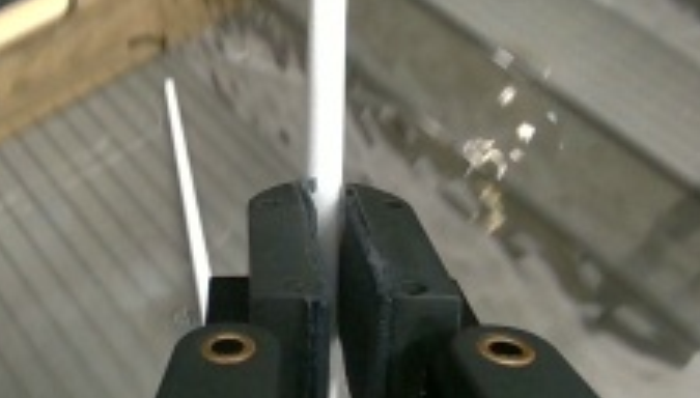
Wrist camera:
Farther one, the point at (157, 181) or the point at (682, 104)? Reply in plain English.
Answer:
Looks like the point at (682, 104).
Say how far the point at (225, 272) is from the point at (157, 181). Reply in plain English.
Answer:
Around 5.0 cm, point to point.
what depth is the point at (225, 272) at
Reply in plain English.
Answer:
Somewhere near 24.8 cm.
